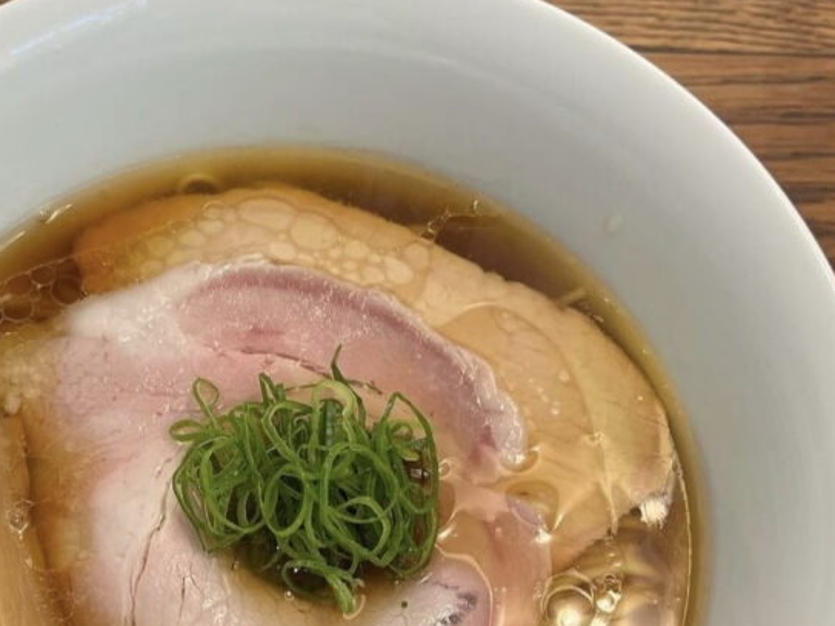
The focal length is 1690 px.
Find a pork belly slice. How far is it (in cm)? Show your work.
Pixel: (454, 300)
Edge pixels: (145, 203), (671, 462)
Apparent size = √((671 − 145)² + (462 − 203)²) = 586 px
Physical size ≈ 10.4 cm
Distance = focal length × physical size / apparent size = 1690 × 10.4 / 586 = 30.0 cm
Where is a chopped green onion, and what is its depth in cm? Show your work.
Pixel: (309, 485)
Edge pixels: (171, 436), (435, 519)
Apparent size = √((435 − 171)² + (519 − 436)²) = 277 px
Physical size ≈ 4.6 cm
Distance = focal length × physical size / apparent size = 1690 × 4.6 / 277 = 28.1 cm
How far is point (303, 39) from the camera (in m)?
0.281
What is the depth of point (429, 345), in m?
0.295
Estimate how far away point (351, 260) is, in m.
0.304
